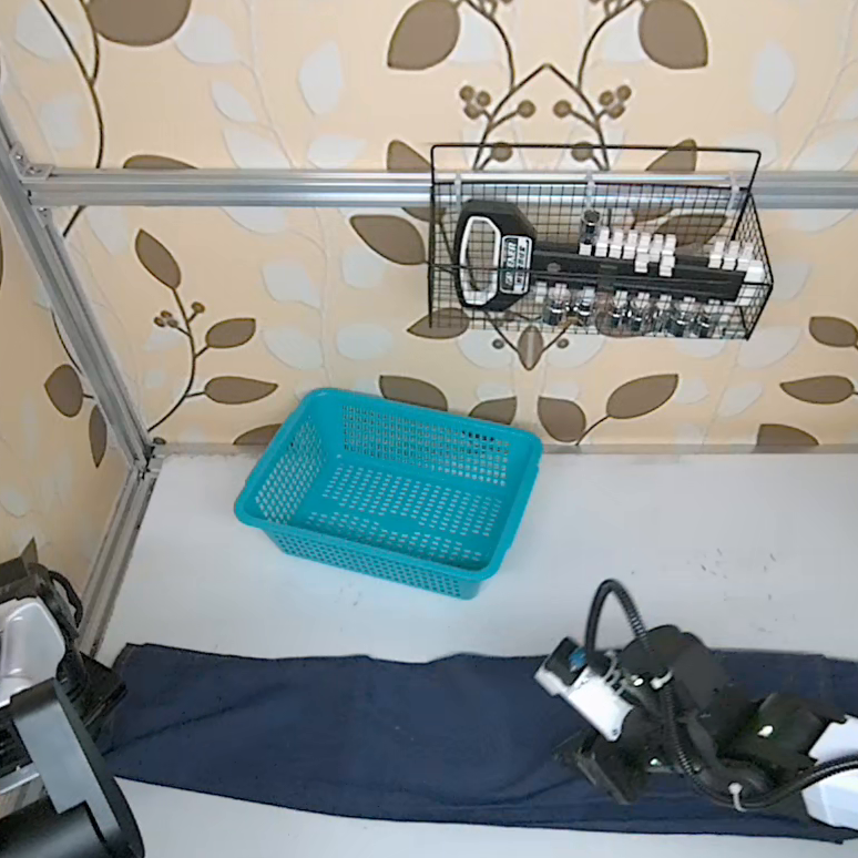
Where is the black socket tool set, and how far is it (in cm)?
(598, 281), 86.0 cm
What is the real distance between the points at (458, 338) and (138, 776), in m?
0.673
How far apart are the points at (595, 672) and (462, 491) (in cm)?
52.5
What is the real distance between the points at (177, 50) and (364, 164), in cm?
21.5
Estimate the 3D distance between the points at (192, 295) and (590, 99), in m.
0.553
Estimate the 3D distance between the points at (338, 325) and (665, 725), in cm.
70.8
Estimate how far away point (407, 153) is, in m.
0.920
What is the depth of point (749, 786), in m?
0.579
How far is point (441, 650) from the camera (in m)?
1.004
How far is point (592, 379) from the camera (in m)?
1.164
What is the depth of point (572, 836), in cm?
86.3
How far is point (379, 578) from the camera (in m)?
1.058
